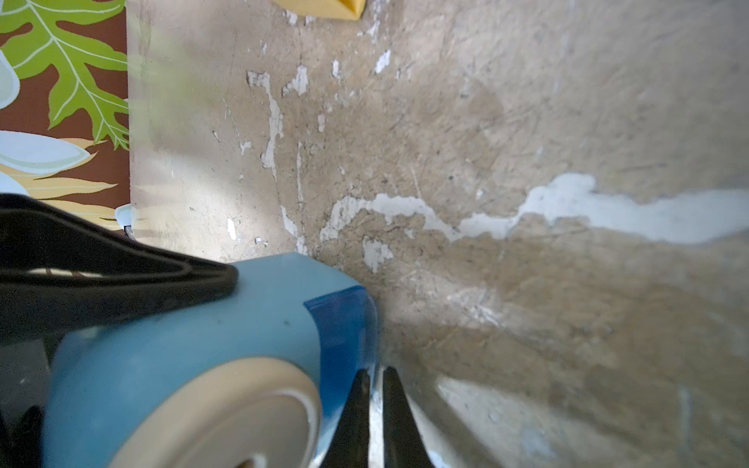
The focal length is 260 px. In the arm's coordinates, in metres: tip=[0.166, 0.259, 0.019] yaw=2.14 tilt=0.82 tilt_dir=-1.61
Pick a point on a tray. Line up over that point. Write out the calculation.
Tray: at (342, 320)
Spot straight below the gripper: (374, 382)
Offset right in the image ≈ -0.006 m
Offset up in the image ≈ 0.022 m
Image right, in the arm's axes = (cos(yaw), sin(yaw)) = (cos(2.14), sin(2.14)) = (-0.539, 0.842)
Image up, in the arm's axes = (-sin(yaw), cos(yaw)) = (-0.842, -0.539)
Move = offset right * image right + offset up * image up = -0.006 * (-0.539, 0.842) + 0.022 * (-0.842, -0.539) = (-0.015, -0.017) m
Goal = tip + move = (0.166, 0.259) + (-0.015, -0.017) = (0.151, 0.242) m
Length of the move = sqrt((-0.015)^2 + (-0.017)^2) = 0.023 m
Already lined up (within 0.02 m)? 0.023 >= 0.02, so no
